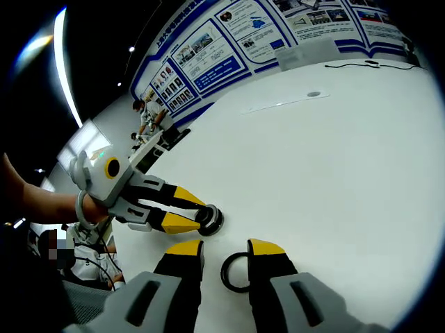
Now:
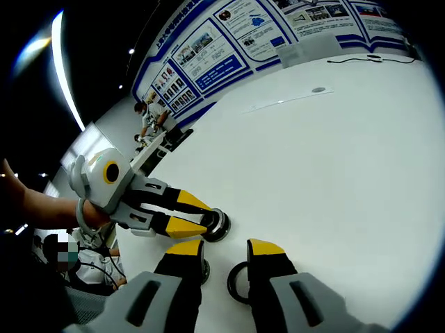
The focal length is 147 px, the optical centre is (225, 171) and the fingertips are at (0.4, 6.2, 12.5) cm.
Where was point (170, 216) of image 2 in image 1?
[166, 212]
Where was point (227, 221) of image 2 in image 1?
[220, 216]
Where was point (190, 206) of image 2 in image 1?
[186, 201]
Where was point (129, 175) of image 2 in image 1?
[129, 172]
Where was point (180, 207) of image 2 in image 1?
[176, 202]
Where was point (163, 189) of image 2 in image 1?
[160, 185]
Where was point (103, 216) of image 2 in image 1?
[102, 209]
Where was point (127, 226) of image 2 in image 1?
[125, 220]
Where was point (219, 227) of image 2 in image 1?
[212, 222]
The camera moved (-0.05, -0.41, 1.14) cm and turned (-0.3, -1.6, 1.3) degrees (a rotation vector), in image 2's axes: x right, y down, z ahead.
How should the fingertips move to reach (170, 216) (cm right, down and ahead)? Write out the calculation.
Match in image 1: (166, 212)
Lens distortion: small
With the camera's turn undone = (166, 212) rotated by (0.3, 1.6, -1.3) degrees = (172, 212)
Disparity in y = 212 - 216 = -4 px, too small to triangulate
Estimated depth ≈ 15.9 cm
Right of the camera ≈ -6.4 cm
Down from the camera ≈ 5.3 cm
From the fingertips = (right, down, depth) - fingertips = (-6.4, 5.3, 15.9) - (0.4, 6.2, 12.5) = (-6.8, -0.9, 3.4) cm
Between the fingers? no
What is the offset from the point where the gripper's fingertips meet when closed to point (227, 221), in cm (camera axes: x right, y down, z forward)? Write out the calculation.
Match in image 1: (220, 216)
Lens distortion: small
With the camera's turn undone = (220, 216) rotated by (0.3, 1.6, -1.3) degrees = (225, 215)
Disparity in y = 215 - 221 = -6 px, too small to triangulate
Estimated depth ≈ 17.1 cm
Right of the camera ≈ 0.2 cm
Down from the camera ≈ 6.1 cm
From the fingertips = (right, down, depth) - fingertips = (0.2, 6.1, 17.1) - (0.4, 6.2, 12.5) = (-0.2, -0.1, 4.6) cm
Between the fingers? no
